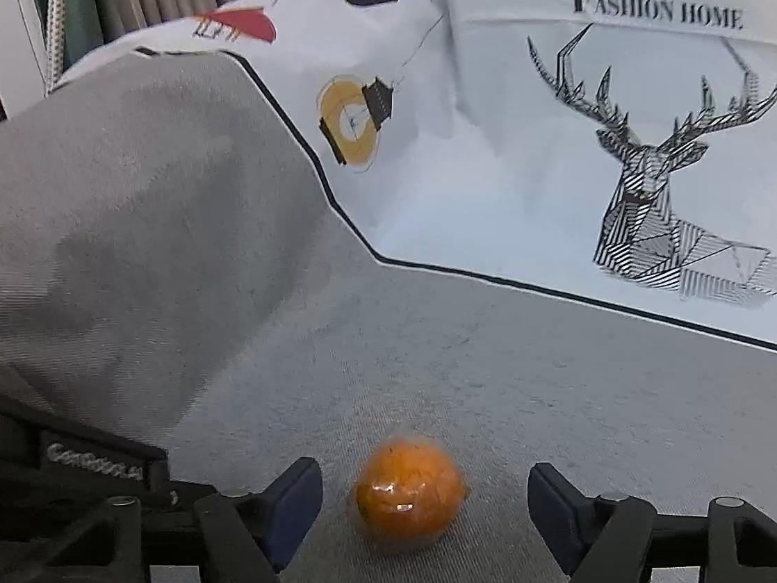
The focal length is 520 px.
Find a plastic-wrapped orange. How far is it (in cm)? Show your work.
Pixel: (409, 493)
Edge pixels: (371, 538), (444, 450)
Apparent span = √((444 - 371)² + (538 - 450)²) = 114 px
Actual span ≈ 4.2 cm
Depth = focal length × actual span / apparent span = 520 × 4.2 / 114 = 19.2 cm
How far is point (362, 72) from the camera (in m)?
0.314
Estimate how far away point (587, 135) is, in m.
0.341
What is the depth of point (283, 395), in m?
0.261
